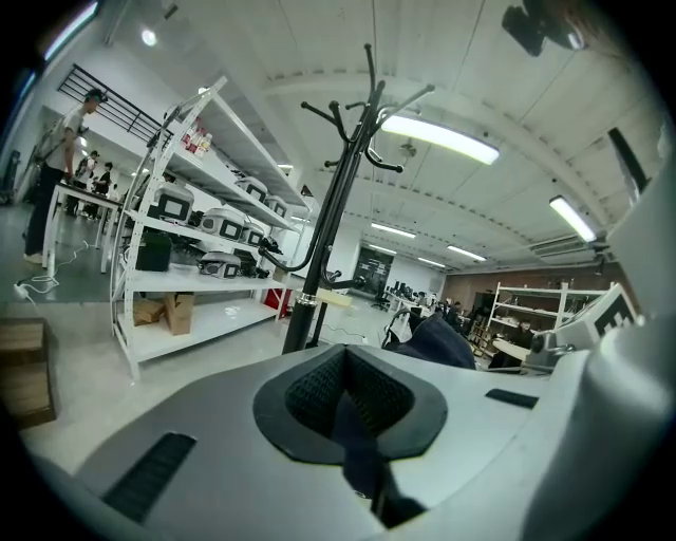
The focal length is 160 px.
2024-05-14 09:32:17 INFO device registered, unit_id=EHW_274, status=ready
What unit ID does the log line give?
The unit ID is EHW_274.
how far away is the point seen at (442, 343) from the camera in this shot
Its depth is about 0.5 ft.
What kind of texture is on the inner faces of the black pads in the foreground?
They have a fine, grid-like textured pattern.
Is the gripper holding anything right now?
Nothing clearly visible
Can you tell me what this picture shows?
It is a fisheye view of a bright indoor workspace with white shelves, a dark coat rack, and several people in the background, seen past a large grey device in the foreground.
